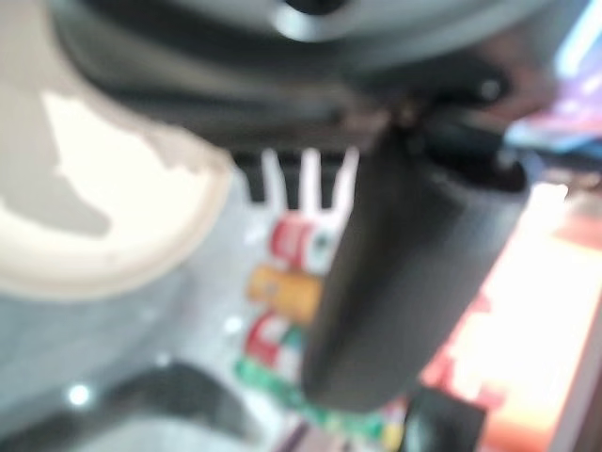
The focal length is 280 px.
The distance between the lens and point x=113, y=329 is 21.5 cm.
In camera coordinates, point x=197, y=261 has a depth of 27.4 cm.
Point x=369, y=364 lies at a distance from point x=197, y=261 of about 23.8 cm.
